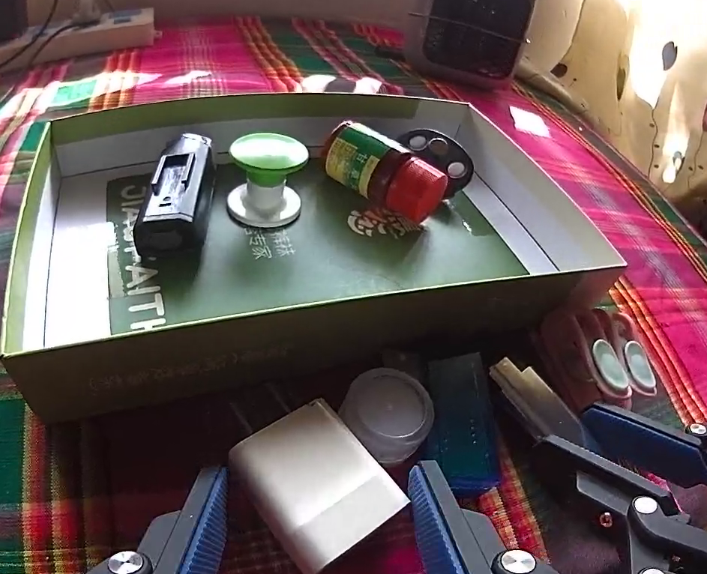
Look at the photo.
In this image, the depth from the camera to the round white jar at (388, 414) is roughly 5.2 inches.
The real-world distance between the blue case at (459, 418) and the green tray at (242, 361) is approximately 2.7 inches.
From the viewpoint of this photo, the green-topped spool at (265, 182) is 7.5 inches away.
